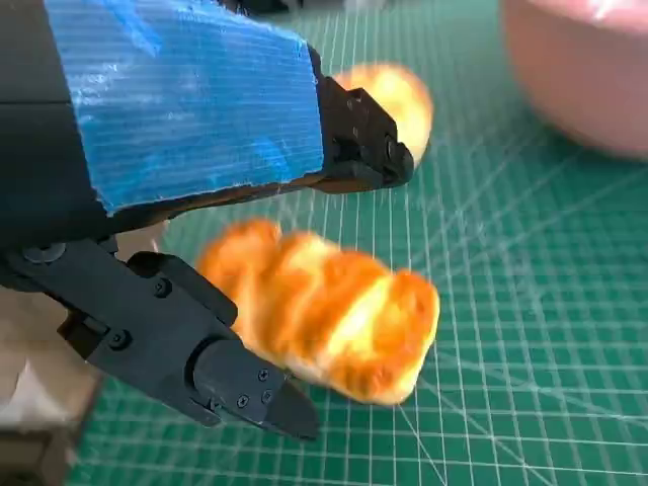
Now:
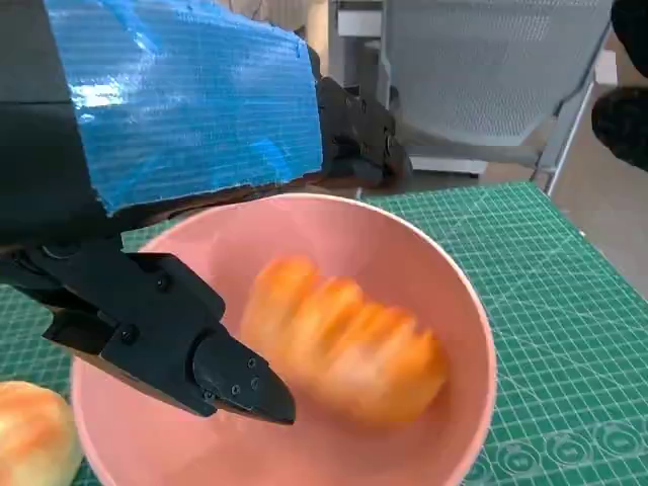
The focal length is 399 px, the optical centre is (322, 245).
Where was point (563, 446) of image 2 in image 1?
out of view
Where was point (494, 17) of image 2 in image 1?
out of view
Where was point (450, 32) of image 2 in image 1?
out of view
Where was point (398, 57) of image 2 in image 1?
out of view
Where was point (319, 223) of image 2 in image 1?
out of view
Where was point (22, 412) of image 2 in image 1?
[388, 71]
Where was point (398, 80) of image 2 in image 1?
out of view
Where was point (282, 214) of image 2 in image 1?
out of view
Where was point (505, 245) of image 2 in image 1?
out of view
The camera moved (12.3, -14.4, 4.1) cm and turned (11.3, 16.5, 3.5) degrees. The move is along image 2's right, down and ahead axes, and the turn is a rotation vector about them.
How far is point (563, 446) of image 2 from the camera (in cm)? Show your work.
Match in image 1: out of view, so can't triangulate
Depth by eye ≈ 24.4 cm
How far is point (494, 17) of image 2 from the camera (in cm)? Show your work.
Match in image 1: out of view, so can't triangulate
Depth by eye ≈ 82.7 cm
